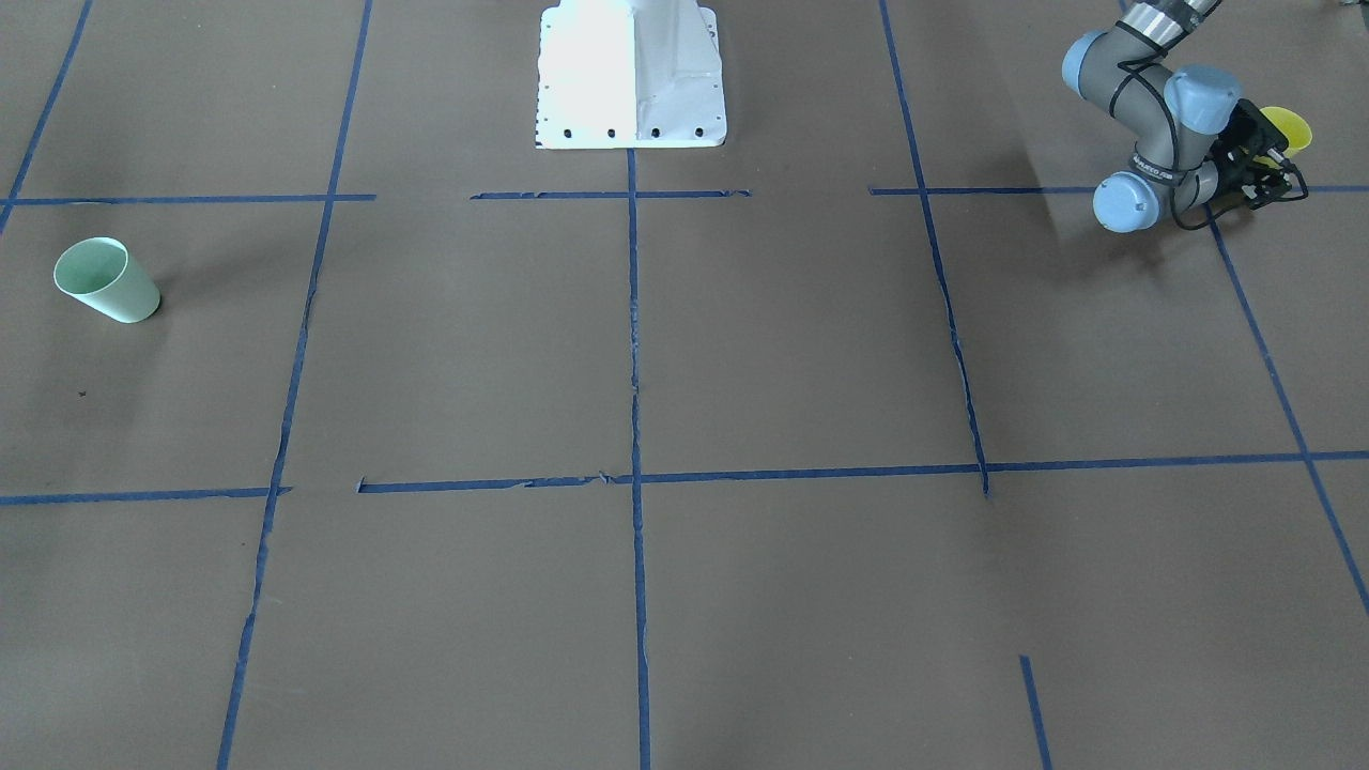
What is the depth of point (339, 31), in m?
1.092
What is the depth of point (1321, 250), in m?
1.014
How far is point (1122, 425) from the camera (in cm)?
89.0
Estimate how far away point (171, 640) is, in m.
0.748
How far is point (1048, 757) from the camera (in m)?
0.735
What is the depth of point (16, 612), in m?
0.749
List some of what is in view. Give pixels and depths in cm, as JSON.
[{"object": "green plastic cup", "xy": [101, 272], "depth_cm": 86.9}]
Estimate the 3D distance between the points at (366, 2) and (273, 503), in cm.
77.7
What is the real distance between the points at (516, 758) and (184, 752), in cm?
31.2
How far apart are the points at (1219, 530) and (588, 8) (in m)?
0.969
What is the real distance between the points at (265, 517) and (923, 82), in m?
1.053
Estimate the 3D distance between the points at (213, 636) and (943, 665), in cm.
74.6
